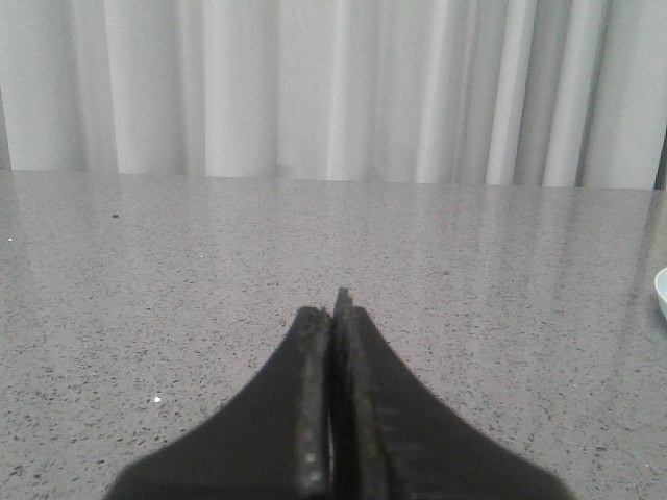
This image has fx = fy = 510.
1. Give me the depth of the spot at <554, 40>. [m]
0.710
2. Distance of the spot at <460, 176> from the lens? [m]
0.767
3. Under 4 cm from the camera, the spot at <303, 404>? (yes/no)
no
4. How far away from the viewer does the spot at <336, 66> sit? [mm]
702
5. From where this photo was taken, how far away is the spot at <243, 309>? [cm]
35.9
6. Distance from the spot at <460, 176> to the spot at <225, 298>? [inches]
19.3
